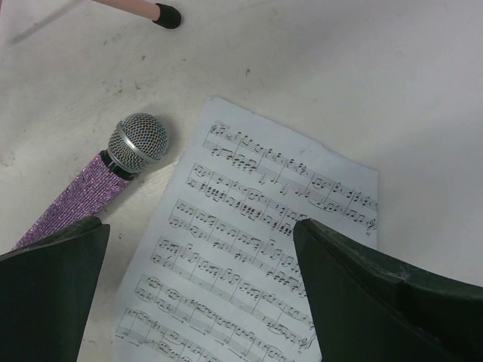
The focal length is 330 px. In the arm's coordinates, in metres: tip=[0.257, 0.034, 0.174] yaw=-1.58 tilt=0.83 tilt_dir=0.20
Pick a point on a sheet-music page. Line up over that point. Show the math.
Sheet-music page: pixel (213, 307)
Spot straight below the gripper: (239, 188)
Gap right in the picture ≈ -0.025 m
Gap up in the picture ≈ -0.120 m
Picture right, in the arm's axes = (cos(yaw), sin(yaw)) = (cos(-1.58), sin(-1.58)) = (-0.009, -1.000)
Picture up, in the arm's axes = (-sin(yaw), cos(yaw)) = (1.000, -0.009)
Move = gap right × picture right + gap up × picture up = -0.025 × (-0.009, -1.000) + (-0.120) × (1.000, -0.009) = (-0.120, 0.026) m
New position = tip + move = (0.257, 0.034) + (-0.120, 0.026) = (0.137, 0.060) m
Length of the move = √((-0.120)² + 0.026²) = 0.123 m
Lined up before the move (within 0.02 m)? 0.123 ≥ 0.02, so no
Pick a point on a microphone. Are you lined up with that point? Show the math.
Microphone: pixel (139, 139)
Spot straight below the gripper: (239, 188)
Gap right in the picture ≈ -0.082 m
Gap up in the picture ≈ 0.045 m
Picture right, in the arm's axes = (cos(yaw), sin(yaw)) = (cos(-1.58), sin(-1.58)) = (-0.009, -1.000)
Picture up, in the arm's axes = (-sin(yaw), cos(yaw)) = (1.000, -0.009)
Move = gap right × picture right + gap up × picture up = -0.082 × (-0.009, -1.000) + 0.045 × (1.000, -0.009) = (0.046, 0.082) m
New position = tip + move = (0.257, 0.034) + (0.046, 0.082) = (0.303, 0.116) m
Length of the move = √(0.046² + 0.082²) = 0.094 m
Lined up (within 0.02 m)? 0.094 ≥ 0.02, so no
